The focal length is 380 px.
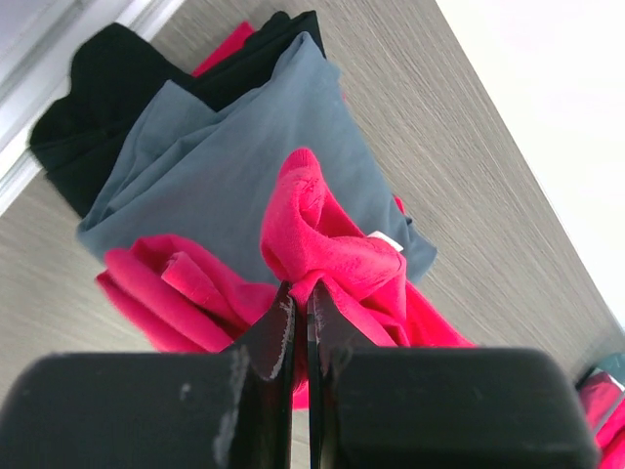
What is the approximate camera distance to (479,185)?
0.496m

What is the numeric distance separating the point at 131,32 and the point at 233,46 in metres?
0.077

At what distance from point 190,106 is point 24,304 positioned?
0.669 feet

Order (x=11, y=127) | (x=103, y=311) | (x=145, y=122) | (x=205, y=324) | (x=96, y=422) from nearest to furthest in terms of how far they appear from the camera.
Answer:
(x=96, y=422) < (x=205, y=324) < (x=145, y=122) < (x=11, y=127) < (x=103, y=311)

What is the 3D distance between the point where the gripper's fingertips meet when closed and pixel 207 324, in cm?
4.6

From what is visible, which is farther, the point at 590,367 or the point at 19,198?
the point at 590,367

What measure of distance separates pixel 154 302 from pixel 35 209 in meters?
0.191

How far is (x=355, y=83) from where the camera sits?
0.379 m

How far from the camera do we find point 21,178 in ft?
0.907

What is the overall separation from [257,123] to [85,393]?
24.9 cm

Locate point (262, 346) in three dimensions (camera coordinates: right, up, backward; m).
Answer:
(-0.011, -0.023, -0.080)

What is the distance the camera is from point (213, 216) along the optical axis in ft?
0.891

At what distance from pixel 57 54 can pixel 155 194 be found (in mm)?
142

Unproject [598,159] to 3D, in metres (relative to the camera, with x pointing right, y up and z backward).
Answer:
(0.343, 0.093, -0.457)

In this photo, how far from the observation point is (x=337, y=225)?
17.0 cm

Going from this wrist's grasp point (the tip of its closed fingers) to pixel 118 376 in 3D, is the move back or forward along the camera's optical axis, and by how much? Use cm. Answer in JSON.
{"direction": "back", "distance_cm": 11.7}

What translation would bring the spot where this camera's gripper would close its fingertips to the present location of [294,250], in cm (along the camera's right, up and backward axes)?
(-0.3, 1.3, 1.2)

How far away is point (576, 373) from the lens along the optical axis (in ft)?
2.504

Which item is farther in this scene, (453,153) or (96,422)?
(453,153)

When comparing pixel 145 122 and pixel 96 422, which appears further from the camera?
pixel 145 122

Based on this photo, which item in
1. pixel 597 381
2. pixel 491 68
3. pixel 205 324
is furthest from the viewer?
pixel 597 381

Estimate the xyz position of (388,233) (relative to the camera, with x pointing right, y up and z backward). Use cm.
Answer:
(6.8, 0.3, -34.8)

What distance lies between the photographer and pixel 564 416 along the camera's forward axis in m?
0.031

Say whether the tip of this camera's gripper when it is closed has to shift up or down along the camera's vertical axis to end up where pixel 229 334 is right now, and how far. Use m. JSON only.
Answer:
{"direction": "down", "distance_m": 0.023}

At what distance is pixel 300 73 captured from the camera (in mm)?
270

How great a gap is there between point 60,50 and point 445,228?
43.0 cm

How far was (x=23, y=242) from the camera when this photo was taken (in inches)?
11.26
